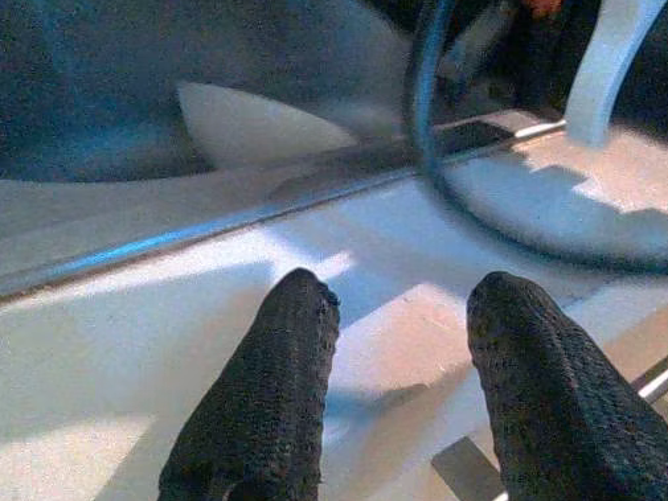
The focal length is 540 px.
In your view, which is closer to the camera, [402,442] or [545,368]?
[545,368]

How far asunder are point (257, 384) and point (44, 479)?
5.3cm

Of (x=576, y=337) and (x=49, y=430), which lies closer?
(x=576, y=337)

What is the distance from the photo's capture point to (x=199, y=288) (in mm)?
121

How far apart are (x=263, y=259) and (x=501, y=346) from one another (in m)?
0.068

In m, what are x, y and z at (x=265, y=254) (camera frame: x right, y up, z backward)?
(-0.017, -0.001, -0.132)

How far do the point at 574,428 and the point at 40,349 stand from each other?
0.311 feet

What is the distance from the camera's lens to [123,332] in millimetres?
109

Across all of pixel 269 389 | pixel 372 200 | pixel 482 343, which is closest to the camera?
pixel 269 389

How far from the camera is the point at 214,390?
0.224 ft

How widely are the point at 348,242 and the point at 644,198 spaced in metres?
0.118

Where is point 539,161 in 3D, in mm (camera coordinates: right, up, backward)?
(72, 31, -186)

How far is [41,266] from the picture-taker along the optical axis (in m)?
0.112

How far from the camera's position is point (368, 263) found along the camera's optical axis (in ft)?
0.457

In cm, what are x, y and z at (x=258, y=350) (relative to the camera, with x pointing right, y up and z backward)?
(-1.0, -1.4, -7.3)

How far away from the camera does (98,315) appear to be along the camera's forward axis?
11.0 centimetres

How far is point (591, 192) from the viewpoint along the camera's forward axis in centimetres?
18.1

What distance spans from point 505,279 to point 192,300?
0.067m

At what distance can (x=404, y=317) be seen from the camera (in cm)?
13.0

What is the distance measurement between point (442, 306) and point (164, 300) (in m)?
0.067

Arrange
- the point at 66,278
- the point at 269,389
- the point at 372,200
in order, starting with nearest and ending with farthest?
the point at 269,389 < the point at 66,278 < the point at 372,200

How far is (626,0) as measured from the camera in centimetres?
11.5

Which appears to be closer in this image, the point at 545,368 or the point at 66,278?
the point at 545,368
